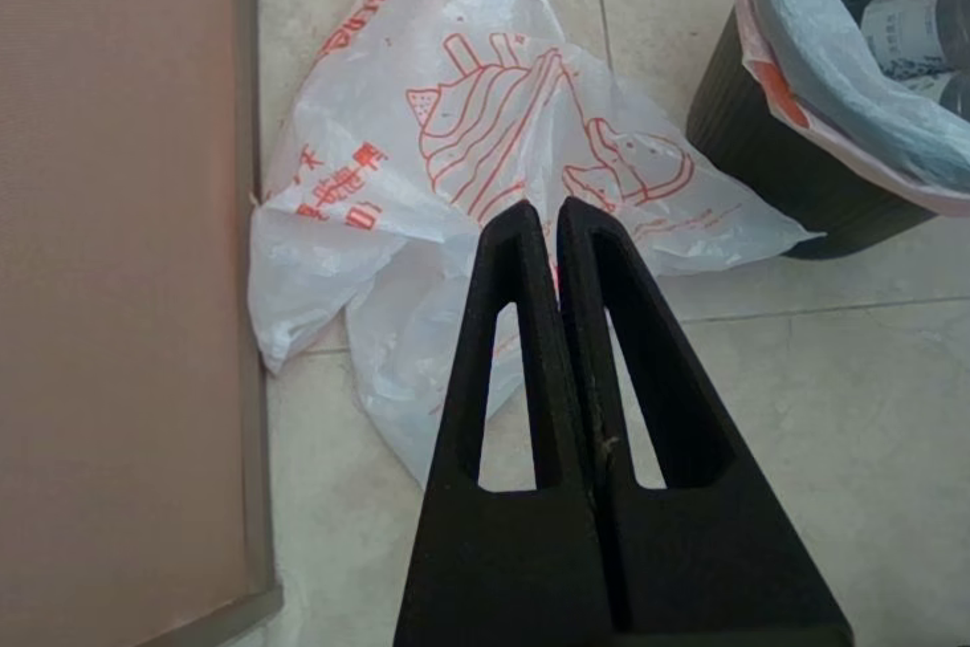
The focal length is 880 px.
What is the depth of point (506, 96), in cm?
66.8
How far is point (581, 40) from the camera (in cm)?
77.5
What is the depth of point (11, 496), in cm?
34.3
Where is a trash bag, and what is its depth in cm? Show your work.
Position in the image: (463, 118)
Edge pixels: (351, 354), (616, 80)
Apparent size = √((616 - 351)² + (354 - 80)²) = 381 px
Actual size ≈ 28.0 cm
Distance = focal length × actual size / apparent size = 880 × 28.0 / 381 = 64.7 cm
